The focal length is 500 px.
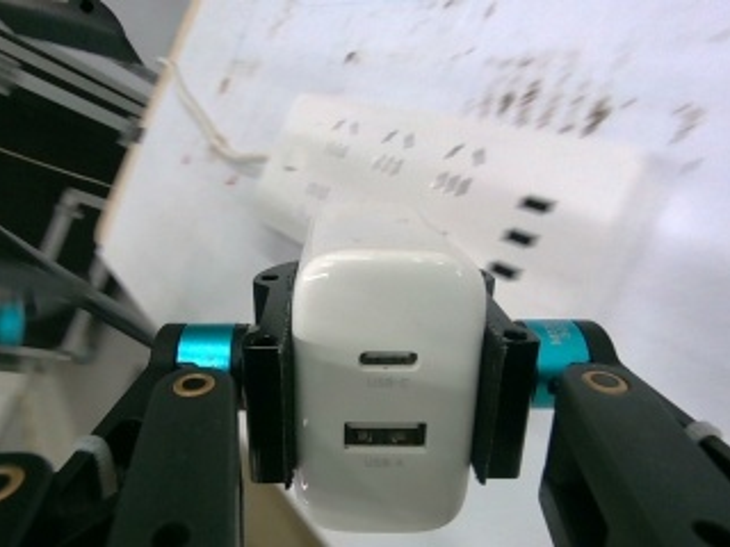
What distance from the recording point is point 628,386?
74 mm

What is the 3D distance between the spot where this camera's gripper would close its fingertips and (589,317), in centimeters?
11.4

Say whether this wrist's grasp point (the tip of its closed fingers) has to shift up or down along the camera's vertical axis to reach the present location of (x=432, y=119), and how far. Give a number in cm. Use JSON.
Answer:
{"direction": "up", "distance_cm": 8.2}

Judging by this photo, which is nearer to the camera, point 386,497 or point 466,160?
point 386,497

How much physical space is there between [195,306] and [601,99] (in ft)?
0.989

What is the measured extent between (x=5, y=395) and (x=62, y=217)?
3.716ft

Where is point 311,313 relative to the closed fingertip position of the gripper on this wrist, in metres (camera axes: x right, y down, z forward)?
(-0.006, -0.002, -0.033)

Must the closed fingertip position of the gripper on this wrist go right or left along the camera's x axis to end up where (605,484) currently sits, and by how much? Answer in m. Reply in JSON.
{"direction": "right", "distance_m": 0.030}

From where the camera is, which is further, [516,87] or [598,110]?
[516,87]

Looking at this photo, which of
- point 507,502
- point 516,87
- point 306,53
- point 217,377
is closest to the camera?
point 217,377

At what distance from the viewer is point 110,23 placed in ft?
0.461

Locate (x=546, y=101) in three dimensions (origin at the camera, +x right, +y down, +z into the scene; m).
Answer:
(0.083, -0.079, 0.237)

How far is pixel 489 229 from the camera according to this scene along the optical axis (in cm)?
20.6

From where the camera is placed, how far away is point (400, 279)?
78 millimetres

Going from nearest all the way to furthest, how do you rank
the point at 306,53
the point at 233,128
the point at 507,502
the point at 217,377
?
the point at 217,377 → the point at 507,502 → the point at 306,53 → the point at 233,128

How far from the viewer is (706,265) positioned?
0.183 metres

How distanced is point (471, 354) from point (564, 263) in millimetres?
116

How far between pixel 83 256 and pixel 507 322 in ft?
5.634

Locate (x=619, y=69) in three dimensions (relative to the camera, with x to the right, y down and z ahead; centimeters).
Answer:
(10.6, -8.6, 21.9)

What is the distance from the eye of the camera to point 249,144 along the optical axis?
388 mm

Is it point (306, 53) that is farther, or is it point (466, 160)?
point (306, 53)

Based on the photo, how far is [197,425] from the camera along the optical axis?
6.1 centimetres

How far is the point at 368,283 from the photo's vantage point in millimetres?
78

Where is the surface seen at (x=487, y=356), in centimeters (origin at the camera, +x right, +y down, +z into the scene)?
(2.0, 1.4, 8.4)

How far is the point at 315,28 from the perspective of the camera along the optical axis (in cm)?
36.9

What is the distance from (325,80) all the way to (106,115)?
4.579 ft

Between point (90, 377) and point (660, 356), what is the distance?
2017 millimetres
